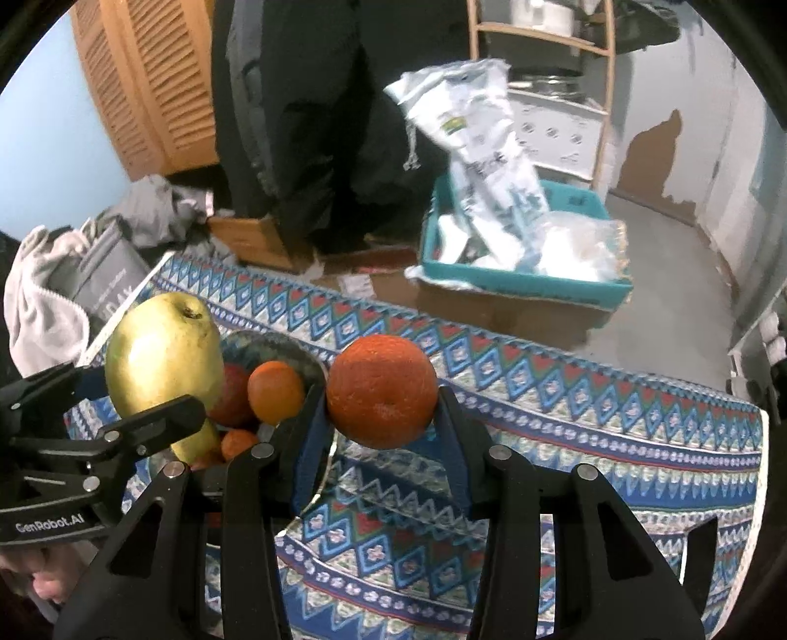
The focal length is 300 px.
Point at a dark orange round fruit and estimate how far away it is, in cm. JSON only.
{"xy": [381, 392], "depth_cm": 10.1}
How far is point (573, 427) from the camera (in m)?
0.253
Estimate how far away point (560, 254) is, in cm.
41.2
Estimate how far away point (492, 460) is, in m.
0.074
